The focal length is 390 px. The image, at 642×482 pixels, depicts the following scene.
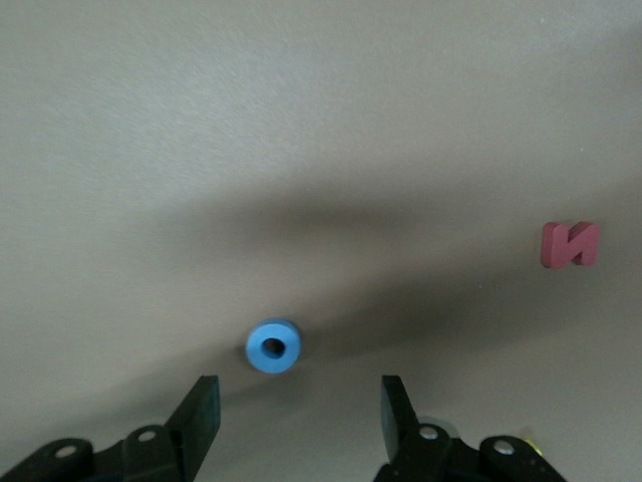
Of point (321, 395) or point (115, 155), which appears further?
point (321, 395)

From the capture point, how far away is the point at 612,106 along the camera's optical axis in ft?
0.61

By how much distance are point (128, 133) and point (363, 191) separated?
0.344 ft

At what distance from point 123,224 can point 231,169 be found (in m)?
0.05

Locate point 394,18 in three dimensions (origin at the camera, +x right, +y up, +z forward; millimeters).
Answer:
(31, 99, 168)

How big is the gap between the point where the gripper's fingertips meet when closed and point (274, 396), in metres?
0.04

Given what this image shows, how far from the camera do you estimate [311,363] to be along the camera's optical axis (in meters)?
0.19

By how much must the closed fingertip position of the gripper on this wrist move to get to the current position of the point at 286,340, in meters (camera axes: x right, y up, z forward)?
(-0.007, 0.018, 0.018)

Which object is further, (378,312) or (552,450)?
(552,450)

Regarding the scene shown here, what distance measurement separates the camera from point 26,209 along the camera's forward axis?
165mm

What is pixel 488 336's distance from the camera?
0.20 meters

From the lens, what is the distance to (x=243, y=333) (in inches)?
7.32

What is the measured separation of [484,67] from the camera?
176 millimetres

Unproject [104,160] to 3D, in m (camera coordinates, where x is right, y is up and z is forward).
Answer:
(-0.094, 0.036, 0.165)

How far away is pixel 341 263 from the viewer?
0.608 feet

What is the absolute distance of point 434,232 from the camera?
7.39 inches

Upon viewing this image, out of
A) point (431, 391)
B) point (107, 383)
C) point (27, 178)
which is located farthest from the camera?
point (431, 391)

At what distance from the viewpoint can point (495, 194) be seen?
0.616 ft

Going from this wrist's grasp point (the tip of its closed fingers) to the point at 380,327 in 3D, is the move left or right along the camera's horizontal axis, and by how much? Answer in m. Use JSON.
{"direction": "right", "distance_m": 0.038}

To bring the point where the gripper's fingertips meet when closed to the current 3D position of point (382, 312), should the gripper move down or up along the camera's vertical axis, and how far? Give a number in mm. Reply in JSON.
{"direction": "up", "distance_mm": 29}

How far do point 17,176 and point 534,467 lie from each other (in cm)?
21.0

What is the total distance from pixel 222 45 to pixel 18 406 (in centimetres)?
18.8

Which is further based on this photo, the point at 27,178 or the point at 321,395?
the point at 321,395

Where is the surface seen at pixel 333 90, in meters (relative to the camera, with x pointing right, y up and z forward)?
(0.004, 0.068, 0.170)

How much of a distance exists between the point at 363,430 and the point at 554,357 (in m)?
0.11

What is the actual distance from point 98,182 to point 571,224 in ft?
0.74

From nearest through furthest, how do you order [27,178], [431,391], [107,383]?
[27,178], [107,383], [431,391]
